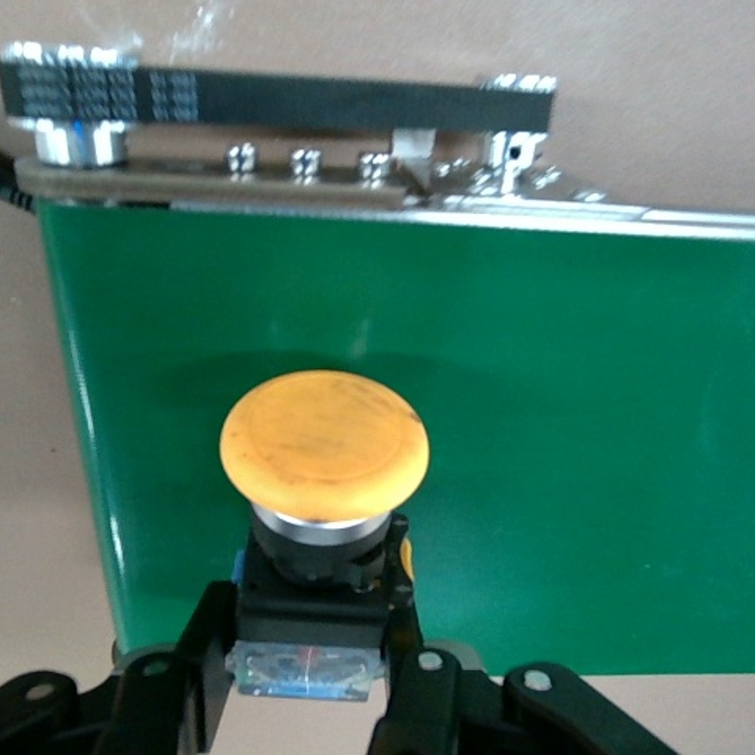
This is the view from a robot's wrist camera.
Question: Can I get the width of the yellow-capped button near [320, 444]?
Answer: Best guess: 0.038 meters.

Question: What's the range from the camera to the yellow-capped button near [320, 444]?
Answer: It's 0.109 meters away.

